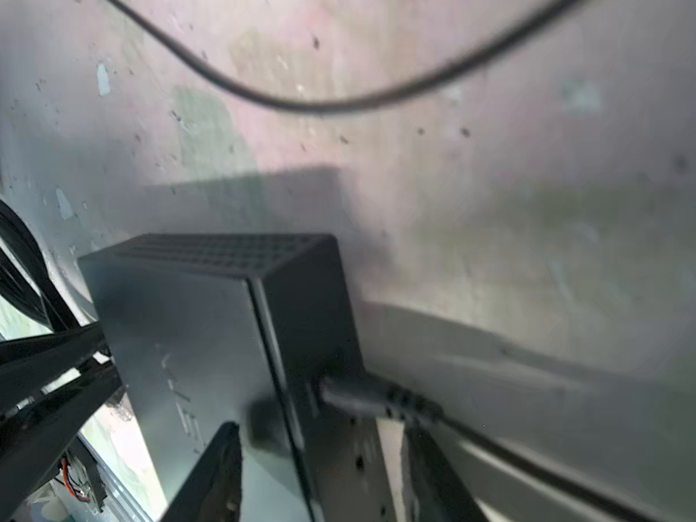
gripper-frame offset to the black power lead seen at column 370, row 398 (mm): 12 to the right, 19 up, 5 back
